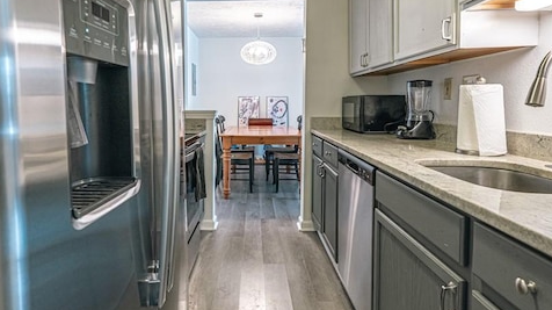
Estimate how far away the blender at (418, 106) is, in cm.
237.1
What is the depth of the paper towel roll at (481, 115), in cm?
149.9
